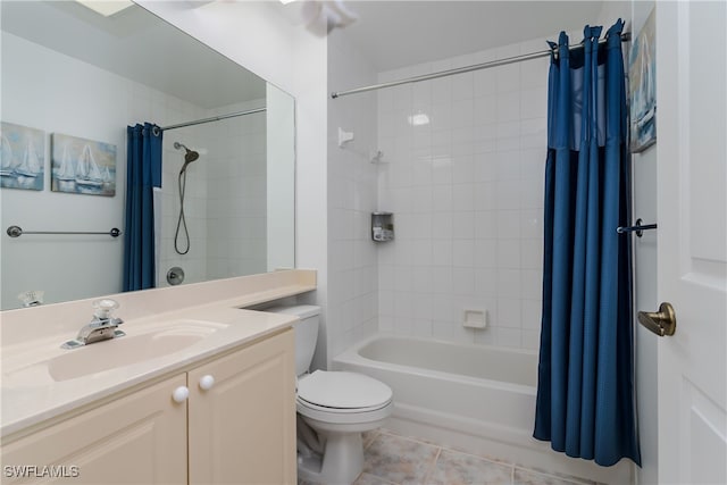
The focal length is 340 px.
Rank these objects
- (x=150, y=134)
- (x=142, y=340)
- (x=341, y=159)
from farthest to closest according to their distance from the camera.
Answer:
(x=341, y=159)
(x=150, y=134)
(x=142, y=340)

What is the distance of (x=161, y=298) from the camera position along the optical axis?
1342 millimetres

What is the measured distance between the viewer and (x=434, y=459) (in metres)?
1.72

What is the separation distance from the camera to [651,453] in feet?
4.12

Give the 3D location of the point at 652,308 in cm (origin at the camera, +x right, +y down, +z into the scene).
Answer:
(103, 24, 121)

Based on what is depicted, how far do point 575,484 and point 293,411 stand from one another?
1.36 meters

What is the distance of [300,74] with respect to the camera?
2.09 metres

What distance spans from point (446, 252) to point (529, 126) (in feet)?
3.36

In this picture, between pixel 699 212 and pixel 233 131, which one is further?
pixel 233 131

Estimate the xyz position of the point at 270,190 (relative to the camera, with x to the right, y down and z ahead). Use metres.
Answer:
(-0.54, -0.31, 1.98)

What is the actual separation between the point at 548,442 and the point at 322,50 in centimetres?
243

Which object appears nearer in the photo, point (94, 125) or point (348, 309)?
point (94, 125)

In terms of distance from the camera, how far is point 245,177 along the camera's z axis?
1.83m

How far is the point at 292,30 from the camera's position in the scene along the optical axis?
2.07 metres

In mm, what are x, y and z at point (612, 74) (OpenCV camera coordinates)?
(1041, -702, 1411)

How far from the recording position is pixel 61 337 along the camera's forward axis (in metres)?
1.03

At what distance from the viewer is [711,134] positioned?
54 cm

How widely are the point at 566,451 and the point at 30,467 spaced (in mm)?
1769

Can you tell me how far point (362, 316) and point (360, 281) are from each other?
0.86 ft

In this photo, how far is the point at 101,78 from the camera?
120 centimetres

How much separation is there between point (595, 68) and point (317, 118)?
141 cm

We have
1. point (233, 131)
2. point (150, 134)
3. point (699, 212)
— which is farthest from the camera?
point (233, 131)

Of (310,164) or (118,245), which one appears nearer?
(118,245)
